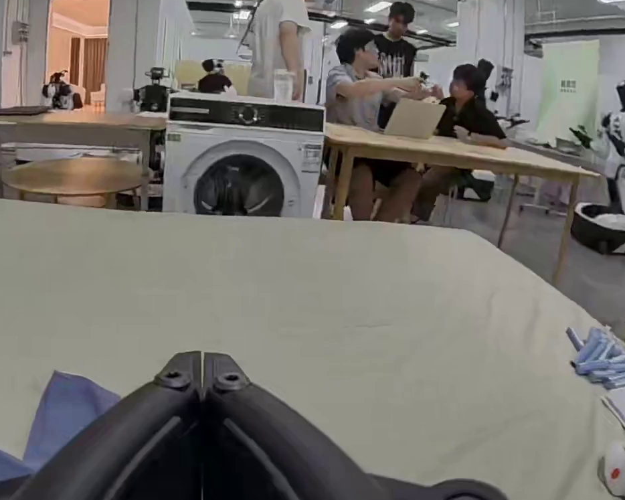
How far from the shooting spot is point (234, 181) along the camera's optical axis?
143.6cm

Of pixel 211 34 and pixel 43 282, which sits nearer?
pixel 43 282

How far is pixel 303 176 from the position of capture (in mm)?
1424

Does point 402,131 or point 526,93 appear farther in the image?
point 526,93

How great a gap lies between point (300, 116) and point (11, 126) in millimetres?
1178

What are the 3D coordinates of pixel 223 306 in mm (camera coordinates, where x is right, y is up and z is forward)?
(-129, -85, 554)

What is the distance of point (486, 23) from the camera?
5432 mm

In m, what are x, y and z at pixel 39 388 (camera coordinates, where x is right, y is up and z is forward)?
(-0.266, -0.158, 0.309)

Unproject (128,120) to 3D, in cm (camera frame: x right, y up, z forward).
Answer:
(-73.0, 52.0, 133.6)

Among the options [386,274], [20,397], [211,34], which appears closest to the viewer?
[20,397]

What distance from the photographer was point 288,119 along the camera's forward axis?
131.6 cm

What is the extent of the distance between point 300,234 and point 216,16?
27.585 ft

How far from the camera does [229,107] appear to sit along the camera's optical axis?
1244mm

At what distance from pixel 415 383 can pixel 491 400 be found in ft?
0.35

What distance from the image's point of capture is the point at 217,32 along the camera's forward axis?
7.42 metres

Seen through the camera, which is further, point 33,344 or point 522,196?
point 522,196

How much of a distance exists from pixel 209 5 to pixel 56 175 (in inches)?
302.21

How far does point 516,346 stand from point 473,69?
218.3cm

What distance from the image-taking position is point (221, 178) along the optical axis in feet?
4.59

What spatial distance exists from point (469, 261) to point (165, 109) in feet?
7.60

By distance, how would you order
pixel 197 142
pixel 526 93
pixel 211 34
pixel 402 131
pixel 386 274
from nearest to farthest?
pixel 386 274
pixel 197 142
pixel 402 131
pixel 526 93
pixel 211 34

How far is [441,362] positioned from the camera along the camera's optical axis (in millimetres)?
513

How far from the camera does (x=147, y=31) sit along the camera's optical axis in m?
4.92
